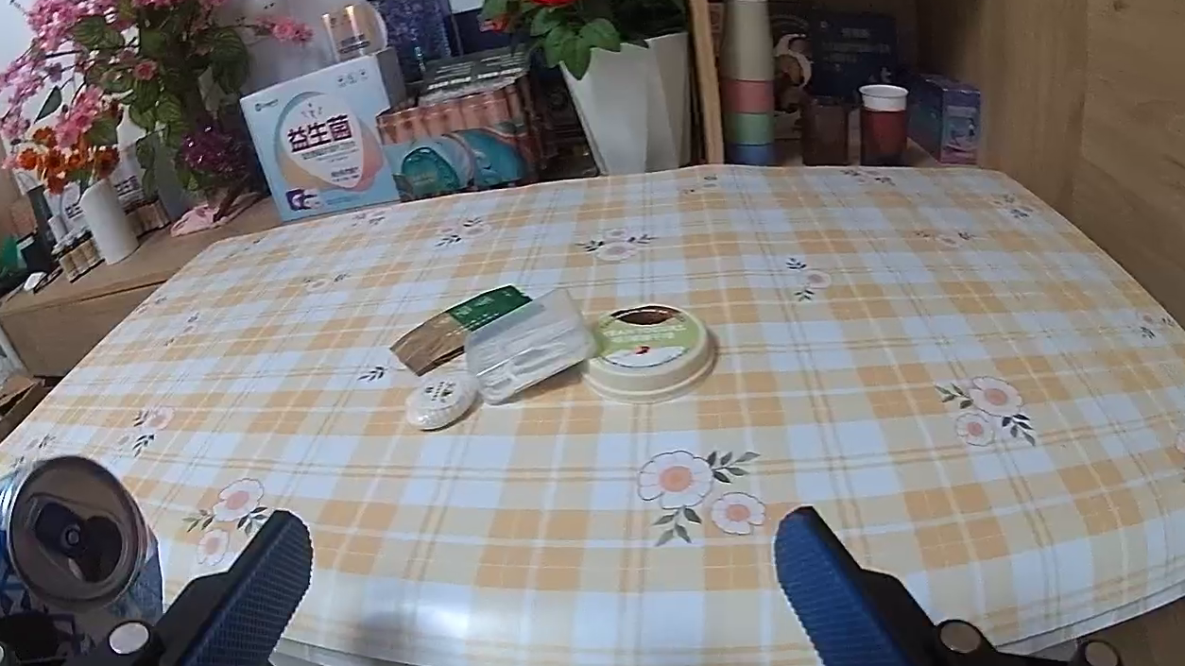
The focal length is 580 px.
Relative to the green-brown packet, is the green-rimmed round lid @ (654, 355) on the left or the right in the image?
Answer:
right
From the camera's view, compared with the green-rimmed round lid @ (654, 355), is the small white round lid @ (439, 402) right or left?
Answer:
left
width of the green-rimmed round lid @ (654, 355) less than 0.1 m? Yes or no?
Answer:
yes
